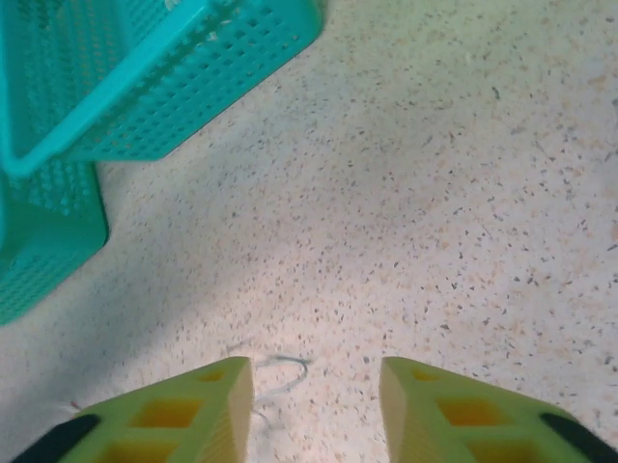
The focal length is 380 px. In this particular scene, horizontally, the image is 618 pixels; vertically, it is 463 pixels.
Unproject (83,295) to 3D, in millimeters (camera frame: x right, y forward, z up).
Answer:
(-226, 373, -60)

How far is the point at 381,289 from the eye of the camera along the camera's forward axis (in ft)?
0.737

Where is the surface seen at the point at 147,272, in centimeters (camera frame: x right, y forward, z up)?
(-14.3, 33.0, -3.3)

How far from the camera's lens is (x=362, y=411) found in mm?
220

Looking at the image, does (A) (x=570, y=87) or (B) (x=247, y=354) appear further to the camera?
(B) (x=247, y=354)

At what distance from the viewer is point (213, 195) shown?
30.3 centimetres

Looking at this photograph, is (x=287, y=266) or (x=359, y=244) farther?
(x=287, y=266)

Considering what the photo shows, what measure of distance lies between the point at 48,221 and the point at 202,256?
0.127 m

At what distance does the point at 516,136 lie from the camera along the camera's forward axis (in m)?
0.200

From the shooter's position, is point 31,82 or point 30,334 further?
point 30,334

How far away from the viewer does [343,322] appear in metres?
0.234

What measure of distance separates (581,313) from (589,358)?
2.0 centimetres

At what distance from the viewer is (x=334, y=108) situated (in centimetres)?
25.8

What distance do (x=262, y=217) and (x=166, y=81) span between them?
10.8cm

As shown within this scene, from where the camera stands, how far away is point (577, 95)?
0.188m

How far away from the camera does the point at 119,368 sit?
1.088ft

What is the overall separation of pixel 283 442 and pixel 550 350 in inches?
6.56
